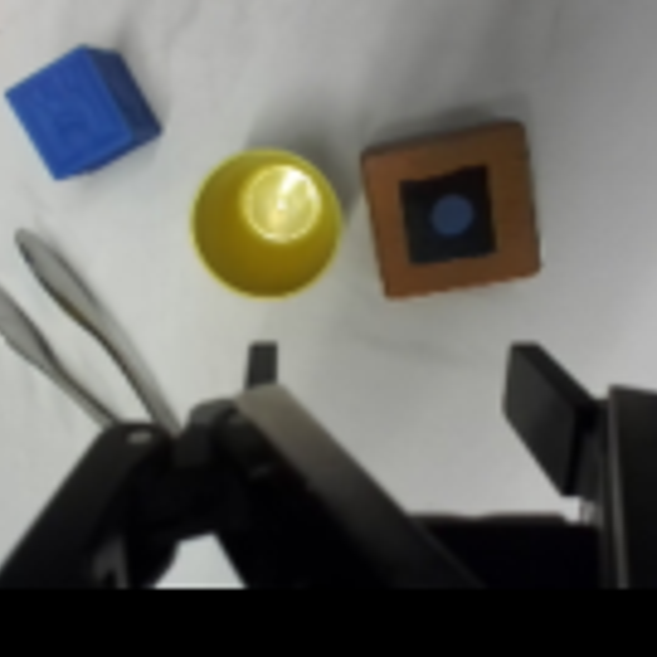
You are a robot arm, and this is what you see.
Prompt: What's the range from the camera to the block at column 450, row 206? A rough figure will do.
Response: 0.33 meters.

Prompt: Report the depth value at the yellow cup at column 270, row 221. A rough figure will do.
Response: 0.37 meters.

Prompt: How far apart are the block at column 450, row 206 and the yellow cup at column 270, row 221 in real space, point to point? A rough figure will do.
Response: 0.11 meters.

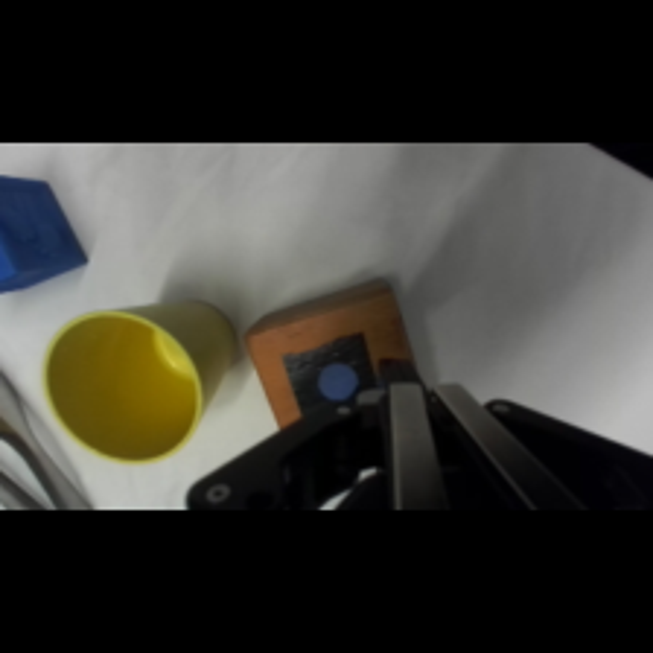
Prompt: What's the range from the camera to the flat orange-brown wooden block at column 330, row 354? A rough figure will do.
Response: 0.19 meters.

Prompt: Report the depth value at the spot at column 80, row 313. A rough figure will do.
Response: 0.24 meters.

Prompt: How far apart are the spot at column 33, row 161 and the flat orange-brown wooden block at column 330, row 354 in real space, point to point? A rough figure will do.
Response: 0.22 meters.

